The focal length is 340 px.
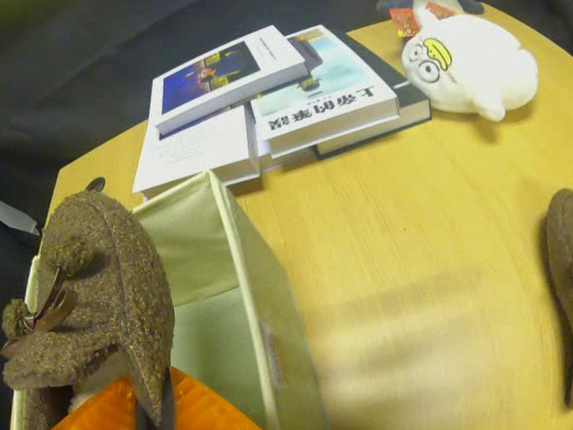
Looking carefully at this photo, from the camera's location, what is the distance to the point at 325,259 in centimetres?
36.1

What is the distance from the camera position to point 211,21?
59.3cm

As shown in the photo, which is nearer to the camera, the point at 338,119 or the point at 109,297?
the point at 109,297

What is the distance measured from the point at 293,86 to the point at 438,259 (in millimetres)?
288

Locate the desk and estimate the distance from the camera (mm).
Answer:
(419, 310), 299 mm

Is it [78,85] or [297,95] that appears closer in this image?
[297,95]

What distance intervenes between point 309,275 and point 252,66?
319 mm

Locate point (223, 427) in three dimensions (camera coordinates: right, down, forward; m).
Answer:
(-0.013, 0.077, 0.090)

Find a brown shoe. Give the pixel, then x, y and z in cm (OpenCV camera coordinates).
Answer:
(93, 297), at (-7.6, 3.9, 12.0)

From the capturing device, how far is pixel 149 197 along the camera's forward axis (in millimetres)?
424

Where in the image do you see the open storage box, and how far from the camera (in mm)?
[256, 287], 186 mm

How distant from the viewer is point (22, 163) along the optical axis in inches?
27.55

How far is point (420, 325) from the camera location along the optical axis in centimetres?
29.1

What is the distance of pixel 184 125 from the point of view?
450 mm

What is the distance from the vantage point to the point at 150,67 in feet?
2.084

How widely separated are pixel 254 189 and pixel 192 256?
0.181m

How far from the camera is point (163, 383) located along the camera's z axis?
108mm

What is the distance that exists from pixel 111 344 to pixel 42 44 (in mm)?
733

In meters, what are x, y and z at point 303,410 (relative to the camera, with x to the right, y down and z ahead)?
(0.023, 0.137, 0.187)
